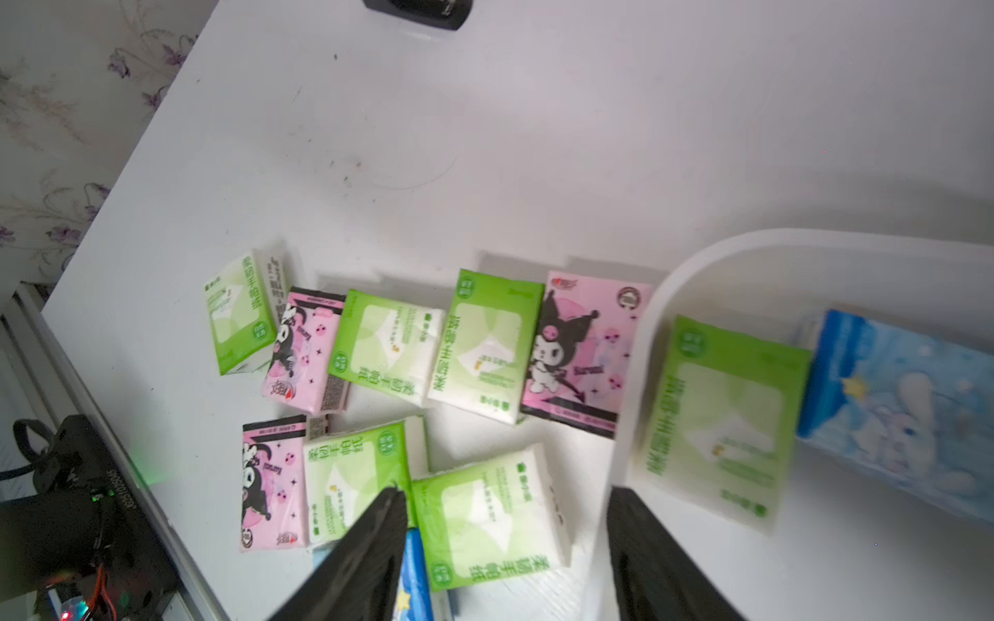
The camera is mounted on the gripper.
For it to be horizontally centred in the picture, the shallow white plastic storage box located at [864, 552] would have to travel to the left.
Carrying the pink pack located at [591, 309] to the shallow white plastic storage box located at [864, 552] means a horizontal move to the right in the frame.
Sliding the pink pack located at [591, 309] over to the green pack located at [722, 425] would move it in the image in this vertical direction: down.
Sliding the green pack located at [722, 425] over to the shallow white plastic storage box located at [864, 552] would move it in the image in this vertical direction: down.
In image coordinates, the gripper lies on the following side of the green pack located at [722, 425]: left.
